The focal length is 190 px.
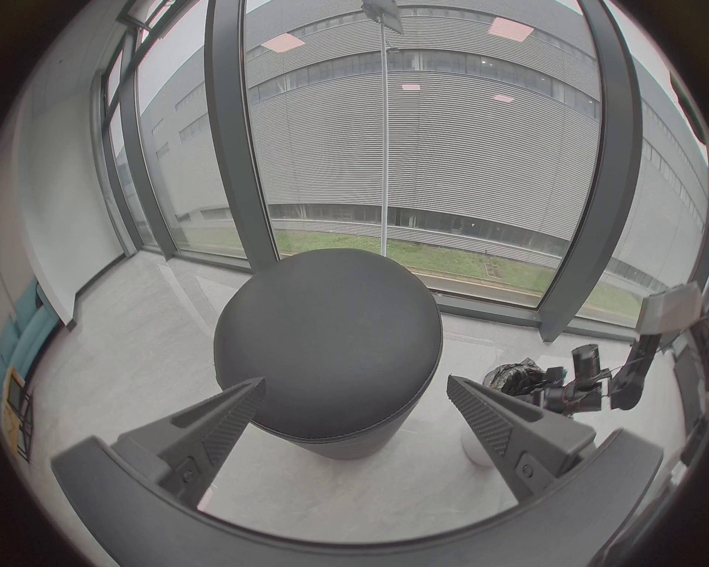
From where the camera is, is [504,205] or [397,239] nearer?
[504,205]

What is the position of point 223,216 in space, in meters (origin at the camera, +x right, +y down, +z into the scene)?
(-0.782, -0.412, 0.967)

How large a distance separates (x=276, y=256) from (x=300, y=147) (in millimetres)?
564

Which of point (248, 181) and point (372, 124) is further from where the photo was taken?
point (248, 181)

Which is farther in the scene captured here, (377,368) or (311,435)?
(377,368)

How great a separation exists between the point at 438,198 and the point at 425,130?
23.4cm

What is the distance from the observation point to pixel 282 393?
0.158 m

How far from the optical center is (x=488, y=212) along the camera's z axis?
0.575m

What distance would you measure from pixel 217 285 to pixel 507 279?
1527mm

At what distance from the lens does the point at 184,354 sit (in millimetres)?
659

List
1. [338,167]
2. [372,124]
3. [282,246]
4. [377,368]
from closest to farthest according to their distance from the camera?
[377,368]
[372,124]
[338,167]
[282,246]

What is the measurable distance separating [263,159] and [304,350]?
859mm

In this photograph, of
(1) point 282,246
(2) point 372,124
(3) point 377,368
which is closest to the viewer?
(3) point 377,368

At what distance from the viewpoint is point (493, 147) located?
438 millimetres

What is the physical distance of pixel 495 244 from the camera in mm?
633

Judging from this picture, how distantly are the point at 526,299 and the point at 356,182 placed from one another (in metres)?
0.907

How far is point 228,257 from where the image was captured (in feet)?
3.827

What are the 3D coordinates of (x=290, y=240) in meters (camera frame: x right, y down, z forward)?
(-0.322, -0.224, 0.916)

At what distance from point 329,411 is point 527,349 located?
0.875 metres

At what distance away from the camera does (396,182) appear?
2.045 feet

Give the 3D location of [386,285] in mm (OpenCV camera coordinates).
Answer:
(43, 0, 257)

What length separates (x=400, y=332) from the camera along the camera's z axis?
0.202 meters

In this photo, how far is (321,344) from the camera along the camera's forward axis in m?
0.195
